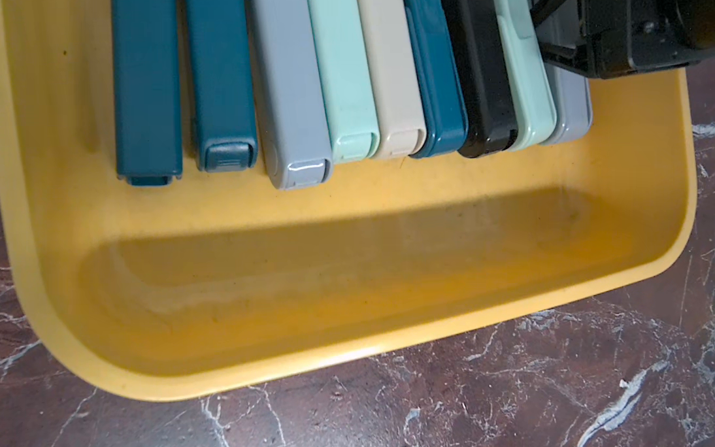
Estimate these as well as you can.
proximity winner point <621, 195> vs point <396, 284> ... Point <396, 284>.
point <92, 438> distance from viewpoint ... 19.0 cm.
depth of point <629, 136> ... 31.4 cm.
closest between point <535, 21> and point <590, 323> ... Point <535, 21>.
